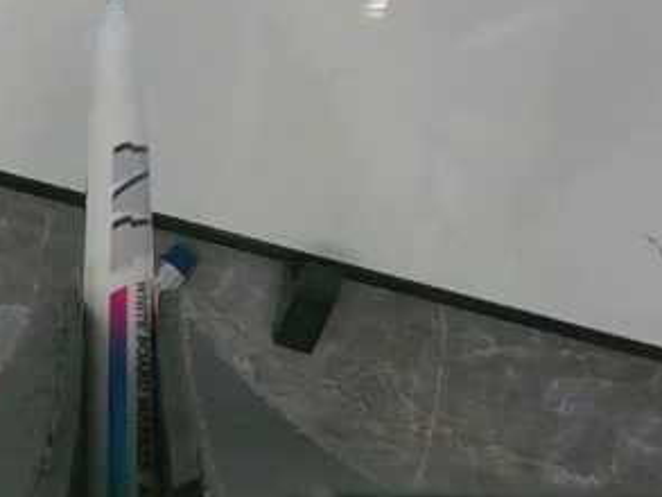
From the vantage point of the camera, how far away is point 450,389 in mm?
344

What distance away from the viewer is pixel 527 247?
31.4cm

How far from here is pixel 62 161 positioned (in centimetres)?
29.4

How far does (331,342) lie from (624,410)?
102 millimetres

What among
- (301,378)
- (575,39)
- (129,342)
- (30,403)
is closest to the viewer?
(30,403)

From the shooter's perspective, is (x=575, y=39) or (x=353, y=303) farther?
(x=353, y=303)

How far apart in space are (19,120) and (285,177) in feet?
0.272

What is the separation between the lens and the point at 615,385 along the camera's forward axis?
358mm

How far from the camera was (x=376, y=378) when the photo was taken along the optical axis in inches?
13.33

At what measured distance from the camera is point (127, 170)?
0.478 ft

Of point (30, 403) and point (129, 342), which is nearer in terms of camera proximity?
point (30, 403)

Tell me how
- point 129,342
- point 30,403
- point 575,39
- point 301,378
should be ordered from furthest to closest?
point 301,378 > point 575,39 > point 129,342 > point 30,403

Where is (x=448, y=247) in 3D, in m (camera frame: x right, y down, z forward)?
(0.034, -0.001, 0.314)

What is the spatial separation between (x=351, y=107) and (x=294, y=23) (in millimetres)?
31

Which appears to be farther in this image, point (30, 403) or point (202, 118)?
point (202, 118)

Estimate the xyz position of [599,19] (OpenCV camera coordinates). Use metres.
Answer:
(0.067, -0.059, 0.265)

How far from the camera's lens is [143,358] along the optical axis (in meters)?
0.119

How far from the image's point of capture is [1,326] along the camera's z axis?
0.312m

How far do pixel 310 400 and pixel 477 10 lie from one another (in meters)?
0.140

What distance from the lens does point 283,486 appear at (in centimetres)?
7.8

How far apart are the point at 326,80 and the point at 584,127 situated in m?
0.072

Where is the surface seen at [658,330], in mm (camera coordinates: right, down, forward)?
(100, 25, 334)

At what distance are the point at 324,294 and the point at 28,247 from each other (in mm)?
99
